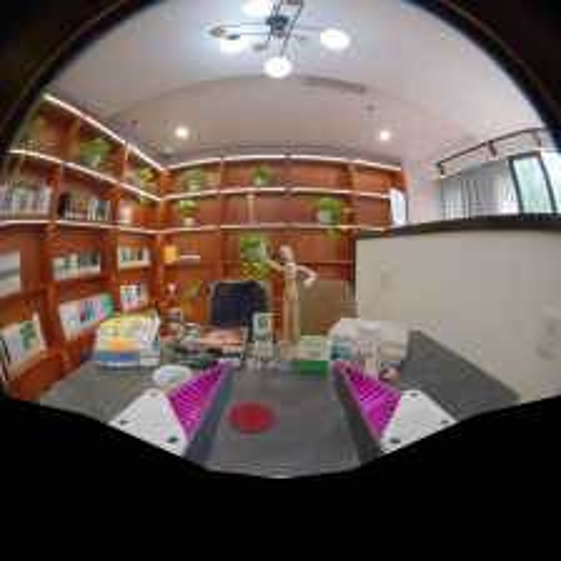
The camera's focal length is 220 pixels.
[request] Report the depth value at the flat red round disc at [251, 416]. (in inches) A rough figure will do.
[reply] around 14in
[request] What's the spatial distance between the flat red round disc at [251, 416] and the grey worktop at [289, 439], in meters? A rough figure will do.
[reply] around 0.10m
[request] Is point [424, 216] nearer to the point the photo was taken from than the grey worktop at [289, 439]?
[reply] no
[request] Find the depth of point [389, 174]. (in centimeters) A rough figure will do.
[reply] around 264cm
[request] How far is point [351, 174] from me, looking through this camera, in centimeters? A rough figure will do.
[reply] around 247cm
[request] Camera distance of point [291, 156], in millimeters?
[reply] around 2420mm
